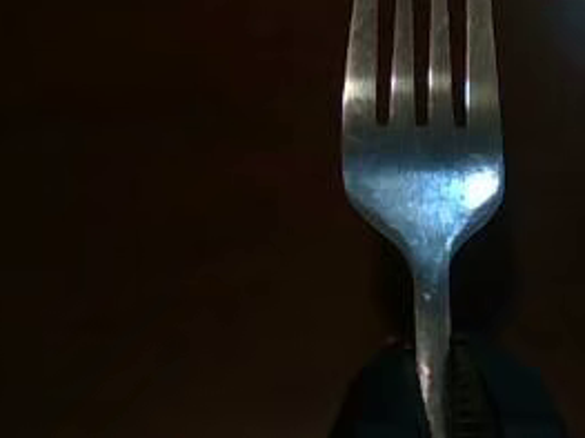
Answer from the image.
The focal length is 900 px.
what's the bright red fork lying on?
The fork is silver rather than red, and it's on a dark surface.
How far into the scene is the silver fork at (425,152), counting from the camera, in cm? Roughly is fine. Digits only.
12
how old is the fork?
can't tell from a photo
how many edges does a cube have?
A cube has 12 edges.
Which object has the greater depth, point (185,178) or point (410,114)?
point (185,178)
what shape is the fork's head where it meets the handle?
curved, tapering inward
